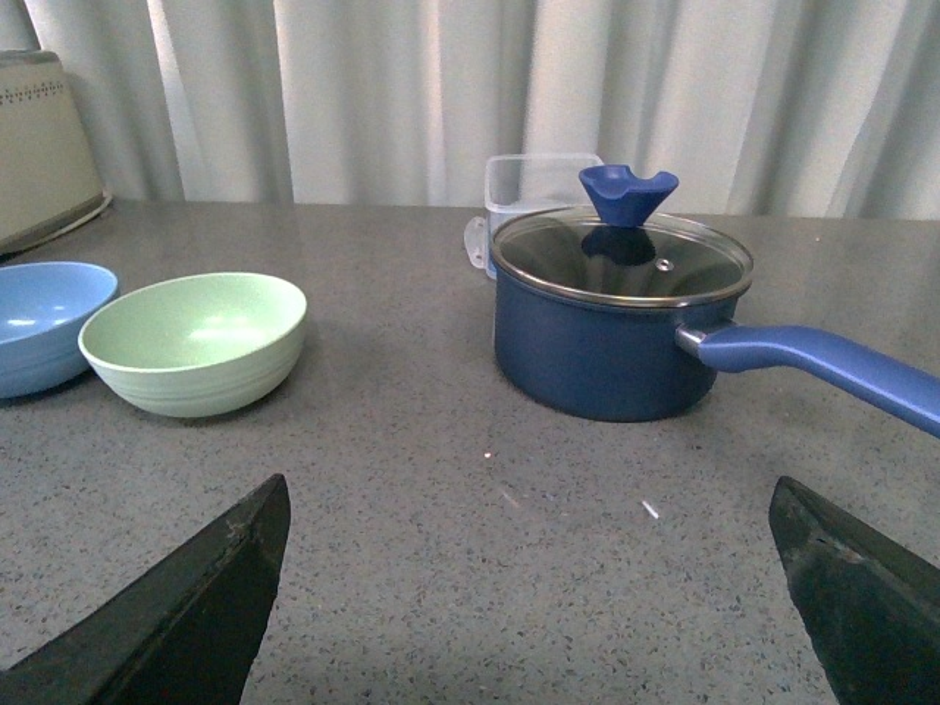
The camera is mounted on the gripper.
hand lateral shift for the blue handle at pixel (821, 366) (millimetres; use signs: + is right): 150
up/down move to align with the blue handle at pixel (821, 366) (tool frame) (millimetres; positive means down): 64
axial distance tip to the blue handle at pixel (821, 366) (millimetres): 150
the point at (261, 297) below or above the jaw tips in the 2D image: above
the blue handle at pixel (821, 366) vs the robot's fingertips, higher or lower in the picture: higher
